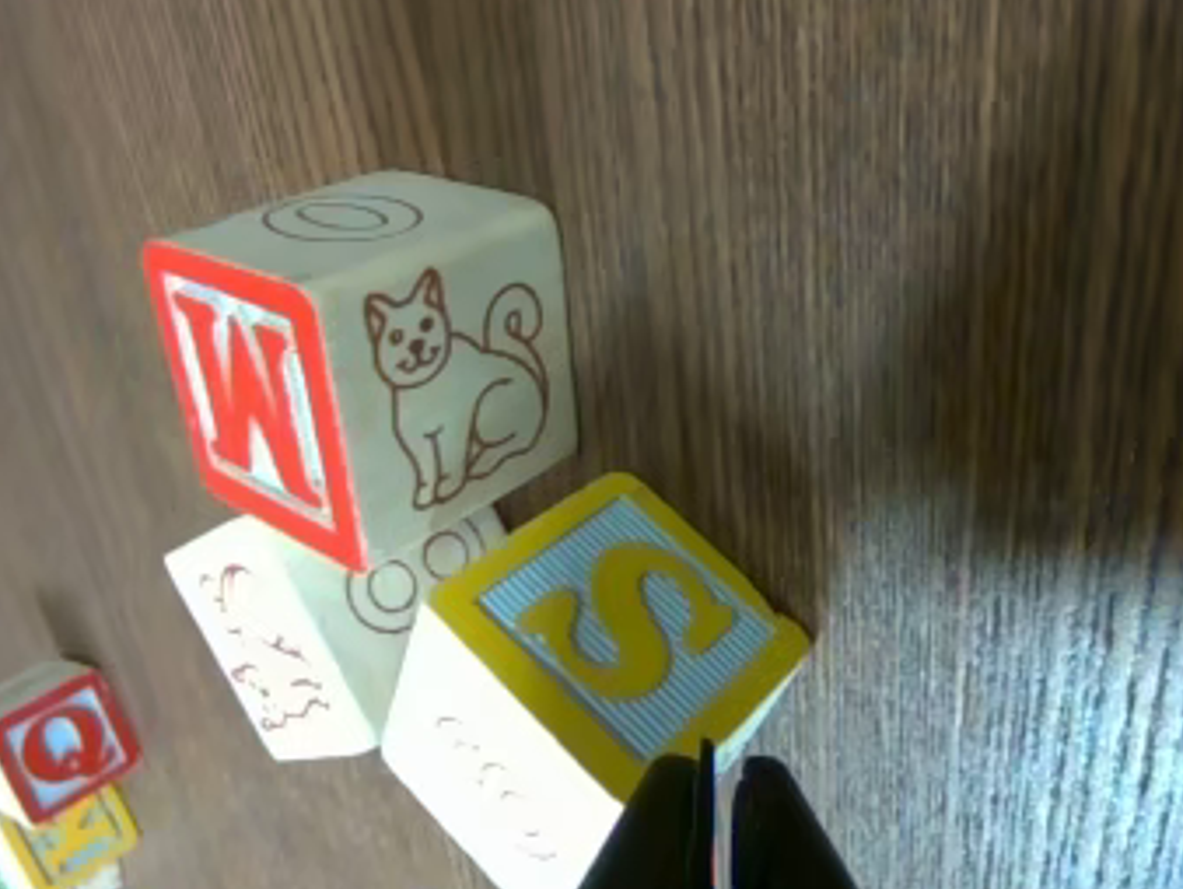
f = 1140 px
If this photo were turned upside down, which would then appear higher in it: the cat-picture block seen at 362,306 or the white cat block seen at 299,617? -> the white cat block
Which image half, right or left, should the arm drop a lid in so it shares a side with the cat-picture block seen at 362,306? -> left
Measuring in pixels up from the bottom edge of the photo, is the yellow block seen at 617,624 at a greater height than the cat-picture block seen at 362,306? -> no
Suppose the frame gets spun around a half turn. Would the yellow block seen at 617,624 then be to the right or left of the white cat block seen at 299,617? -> left
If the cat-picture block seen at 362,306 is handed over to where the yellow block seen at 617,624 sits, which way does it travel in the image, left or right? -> right
